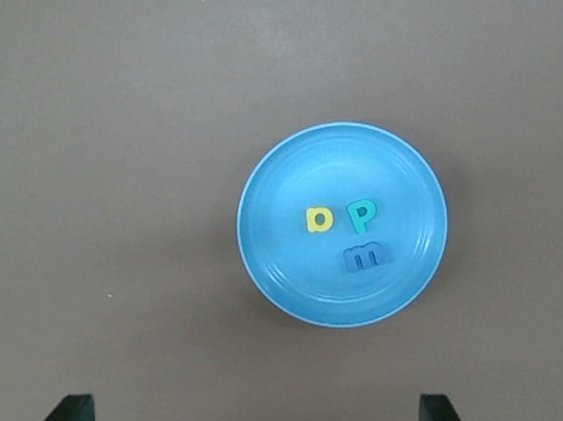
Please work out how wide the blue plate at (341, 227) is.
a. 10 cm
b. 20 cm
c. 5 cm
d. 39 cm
b
